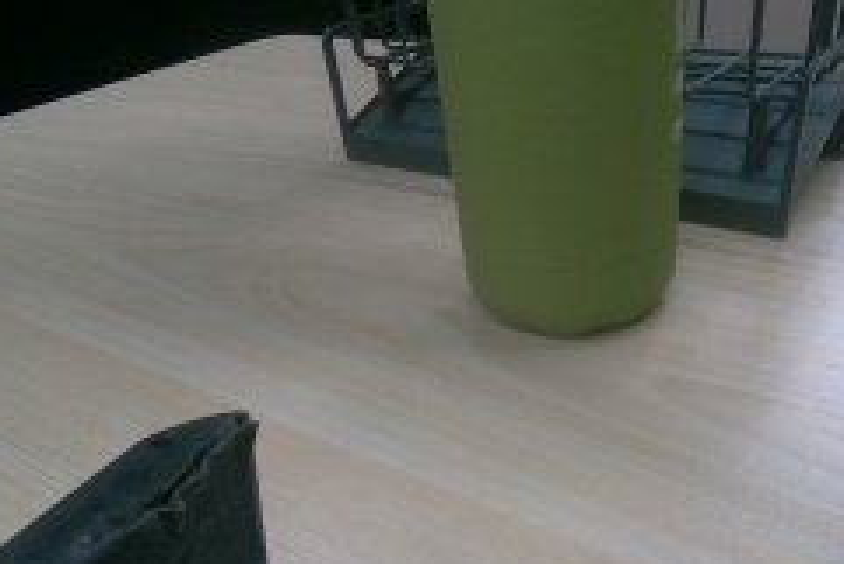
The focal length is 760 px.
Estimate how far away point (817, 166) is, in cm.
34.2
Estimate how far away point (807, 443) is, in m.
0.195
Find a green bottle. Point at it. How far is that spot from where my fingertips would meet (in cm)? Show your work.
Where the fingertips would meet: pixel (591, 433), depth ≈ 11.2 cm
Green bottle: pixel (555, 36), depth ≈ 19.3 cm
Ahead = object depth − fingertip depth = 19.3 − 11.2 = 8.1 cm
Right of the fingertips ≈ -0.3 cm
Down from the fingertips ≈ -9.6 cm
Total distance = √(ahead² + right² + down²) = √(8.1² + (-0.3)² + (-9.6)²) = 12.6 cm
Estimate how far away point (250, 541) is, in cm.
8.4
